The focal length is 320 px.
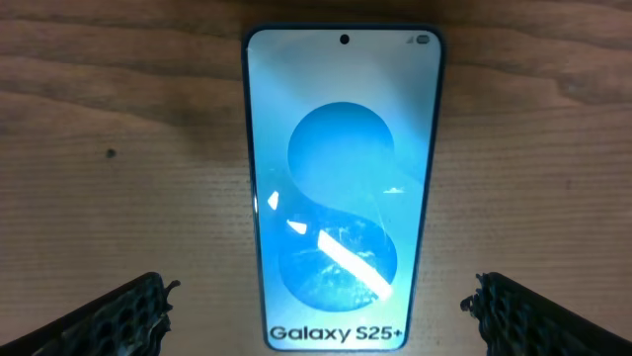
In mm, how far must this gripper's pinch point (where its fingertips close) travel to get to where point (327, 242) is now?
50

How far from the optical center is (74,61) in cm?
12.3

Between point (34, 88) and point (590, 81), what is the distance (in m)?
0.224

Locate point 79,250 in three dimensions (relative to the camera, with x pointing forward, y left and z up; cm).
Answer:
(15.3, 11.5, -3.5)

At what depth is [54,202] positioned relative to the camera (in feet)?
0.473

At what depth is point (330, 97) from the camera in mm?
121

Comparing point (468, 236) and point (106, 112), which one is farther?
point (468, 236)

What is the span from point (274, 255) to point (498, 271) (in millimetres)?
113

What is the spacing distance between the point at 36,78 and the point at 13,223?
0.071 metres

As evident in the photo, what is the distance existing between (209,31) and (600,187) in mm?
183

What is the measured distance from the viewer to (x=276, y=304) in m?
0.158

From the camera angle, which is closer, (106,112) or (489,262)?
(106,112)

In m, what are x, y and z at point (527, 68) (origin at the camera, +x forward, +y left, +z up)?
(0.127, -0.084, 0.044)

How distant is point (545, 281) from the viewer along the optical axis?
165mm

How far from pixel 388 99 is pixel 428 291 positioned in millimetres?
103

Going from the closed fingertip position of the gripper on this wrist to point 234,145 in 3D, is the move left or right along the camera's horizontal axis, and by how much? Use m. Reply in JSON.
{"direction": "left", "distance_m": 0.035}

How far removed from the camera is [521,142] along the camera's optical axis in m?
0.138

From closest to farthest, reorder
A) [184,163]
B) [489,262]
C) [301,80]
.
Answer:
[301,80]
[184,163]
[489,262]

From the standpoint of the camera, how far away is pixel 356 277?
5.99 inches

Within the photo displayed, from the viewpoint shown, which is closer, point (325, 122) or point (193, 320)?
point (325, 122)

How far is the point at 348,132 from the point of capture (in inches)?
4.97

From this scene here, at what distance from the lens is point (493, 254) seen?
6.24 inches

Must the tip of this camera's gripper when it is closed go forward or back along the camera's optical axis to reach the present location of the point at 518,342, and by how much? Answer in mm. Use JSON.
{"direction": "back", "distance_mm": 21}

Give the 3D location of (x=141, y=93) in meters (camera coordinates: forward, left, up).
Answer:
(0.128, 0.071, 0.034)

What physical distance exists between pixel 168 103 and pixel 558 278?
0.674ft

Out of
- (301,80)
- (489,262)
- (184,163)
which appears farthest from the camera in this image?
(489,262)

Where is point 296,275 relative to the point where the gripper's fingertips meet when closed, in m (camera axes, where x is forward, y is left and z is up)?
(0.056, 0.009, -0.012)
